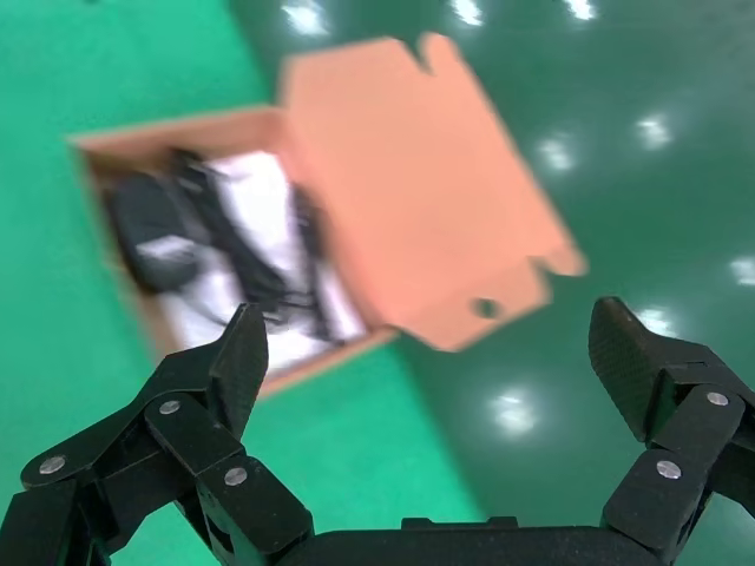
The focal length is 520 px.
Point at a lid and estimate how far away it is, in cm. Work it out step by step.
Location: (448, 226)
Opposite edges: (340, 48), (503, 323)
Size in the image = sqrt((503 - 340)^2 + (323 - 48)^2) = 320 px
Real size ≈ 32.6 cm
Distance = focal length * real size / size in the image = 520 * 32.6 / 320 = 53.0 cm
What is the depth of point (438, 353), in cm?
50.0
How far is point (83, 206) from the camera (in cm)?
44.7
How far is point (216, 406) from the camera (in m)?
0.112
